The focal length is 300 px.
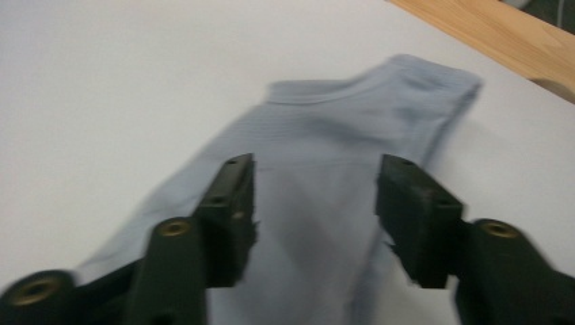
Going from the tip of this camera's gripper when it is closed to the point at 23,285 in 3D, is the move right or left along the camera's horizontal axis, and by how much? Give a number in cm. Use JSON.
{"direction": "left", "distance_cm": 5.6}

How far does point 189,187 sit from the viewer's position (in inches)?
7.32

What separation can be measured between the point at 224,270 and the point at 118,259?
0.408 ft

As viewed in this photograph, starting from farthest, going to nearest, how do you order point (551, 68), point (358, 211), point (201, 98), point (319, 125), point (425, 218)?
point (551, 68) > point (201, 98) > point (319, 125) > point (358, 211) > point (425, 218)

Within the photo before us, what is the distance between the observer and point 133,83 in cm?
22.7

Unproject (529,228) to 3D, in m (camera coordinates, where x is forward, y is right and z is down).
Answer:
(0.171, 0.142, 0.039)

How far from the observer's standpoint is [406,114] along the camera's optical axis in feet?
0.649

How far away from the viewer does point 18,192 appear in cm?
19.0

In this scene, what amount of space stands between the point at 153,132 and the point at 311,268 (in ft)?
0.463

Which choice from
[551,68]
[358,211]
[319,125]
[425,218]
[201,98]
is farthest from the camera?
[551,68]

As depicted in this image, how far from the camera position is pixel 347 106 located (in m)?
0.205

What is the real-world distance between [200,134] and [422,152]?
14.8 centimetres

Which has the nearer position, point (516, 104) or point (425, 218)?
point (425, 218)

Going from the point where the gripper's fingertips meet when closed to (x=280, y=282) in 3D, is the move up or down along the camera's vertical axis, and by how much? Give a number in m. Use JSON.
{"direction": "down", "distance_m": 0.057}

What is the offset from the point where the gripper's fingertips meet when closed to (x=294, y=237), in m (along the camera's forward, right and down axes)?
(0.054, -0.004, 0.036)

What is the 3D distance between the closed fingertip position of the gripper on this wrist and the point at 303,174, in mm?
71

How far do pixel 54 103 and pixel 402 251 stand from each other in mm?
259

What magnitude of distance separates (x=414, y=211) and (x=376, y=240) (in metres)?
0.097

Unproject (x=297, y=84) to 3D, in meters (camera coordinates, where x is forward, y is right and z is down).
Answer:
(0.221, 0.008, -0.058)

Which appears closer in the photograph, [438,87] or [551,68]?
[438,87]

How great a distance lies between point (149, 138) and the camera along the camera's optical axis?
205 millimetres

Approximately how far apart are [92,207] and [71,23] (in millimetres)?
184

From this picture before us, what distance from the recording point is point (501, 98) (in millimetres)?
212

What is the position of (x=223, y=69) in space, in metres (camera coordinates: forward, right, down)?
(0.230, -0.050, -0.072)

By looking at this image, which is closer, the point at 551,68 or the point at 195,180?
the point at 195,180

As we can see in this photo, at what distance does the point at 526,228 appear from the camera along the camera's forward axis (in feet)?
0.562

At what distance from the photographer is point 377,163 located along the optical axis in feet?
0.608
